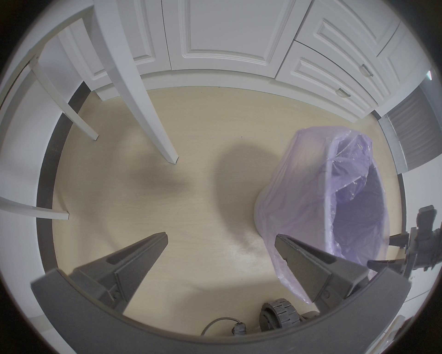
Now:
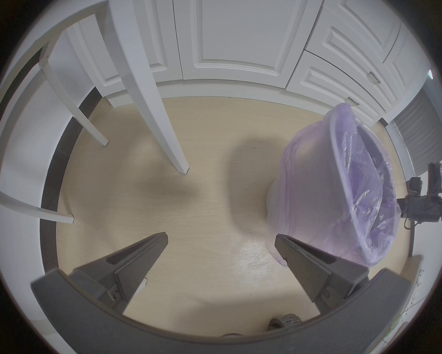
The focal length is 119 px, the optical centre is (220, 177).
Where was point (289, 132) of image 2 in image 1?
[278, 121]
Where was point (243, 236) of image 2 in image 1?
[232, 222]
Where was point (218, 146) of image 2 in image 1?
[207, 136]
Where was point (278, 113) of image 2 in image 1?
[267, 103]
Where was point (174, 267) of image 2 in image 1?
[168, 254]
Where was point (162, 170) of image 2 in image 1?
[152, 161]
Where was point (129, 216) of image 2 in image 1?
[122, 208]
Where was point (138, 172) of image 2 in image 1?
[129, 163]
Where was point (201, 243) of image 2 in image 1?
[192, 230]
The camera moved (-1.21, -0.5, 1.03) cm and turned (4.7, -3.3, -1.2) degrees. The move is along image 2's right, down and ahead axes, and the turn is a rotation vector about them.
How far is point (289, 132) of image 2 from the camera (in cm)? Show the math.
Same point in image 1: (278, 121)
Lens distortion: too large to triangulate
Estimated depth ≈ 41.4 cm
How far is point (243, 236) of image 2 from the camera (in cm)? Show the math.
Same point in image 1: (232, 222)
Lens distortion: too large to triangulate
Estimated depth ≈ 28.4 cm
